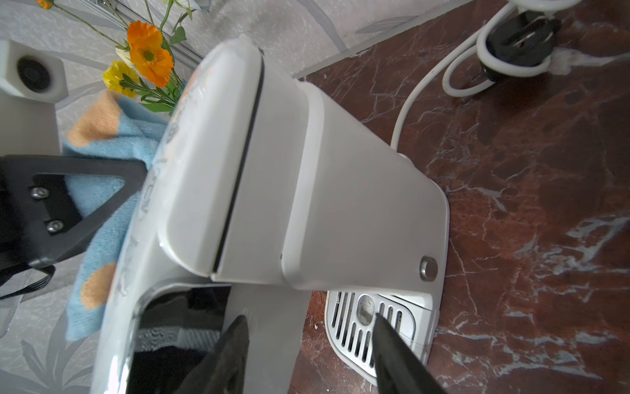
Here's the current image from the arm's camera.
For this image, is the camera closer to the spot at (484,252) or not, when compared with the spot at (217,347)? Answer: nope
For this image, is the camera closer to the spot at (459,121) or not, when compared with the spot at (517,234)? Answer: nope
For this image, is the camera closer to the spot at (350,332) or not, when compared with the spot at (446,348)? Answer: nope
Does the gap between the lens and the spot at (512,91) exceed 10 cm? Answer: yep
dist the spot at (446,348) to the spot at (459,121)? In cm, please. Answer: 21.1
